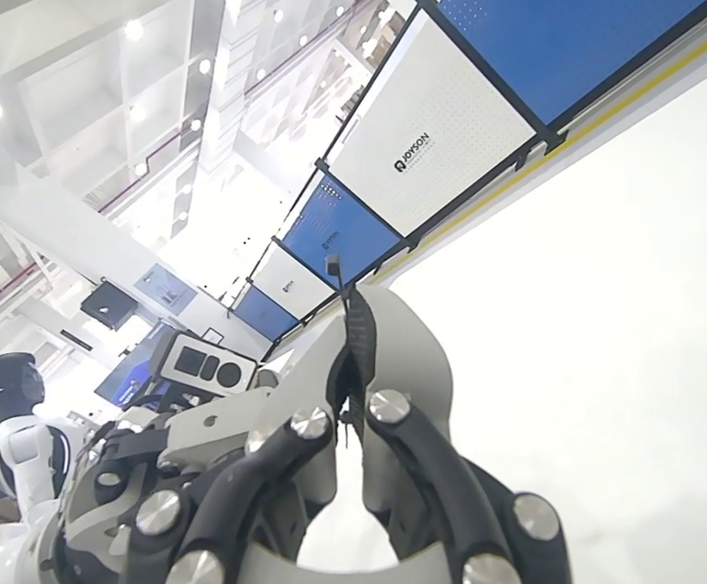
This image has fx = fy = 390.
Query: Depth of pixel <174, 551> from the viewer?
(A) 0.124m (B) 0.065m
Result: B
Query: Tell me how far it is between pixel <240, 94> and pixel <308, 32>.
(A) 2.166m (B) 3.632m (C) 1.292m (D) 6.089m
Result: C
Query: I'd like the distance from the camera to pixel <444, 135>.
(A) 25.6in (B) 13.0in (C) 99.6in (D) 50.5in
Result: C
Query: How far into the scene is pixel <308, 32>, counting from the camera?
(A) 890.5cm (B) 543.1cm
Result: B
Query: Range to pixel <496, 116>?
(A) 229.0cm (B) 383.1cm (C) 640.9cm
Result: A
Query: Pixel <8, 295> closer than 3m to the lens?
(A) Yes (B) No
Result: B
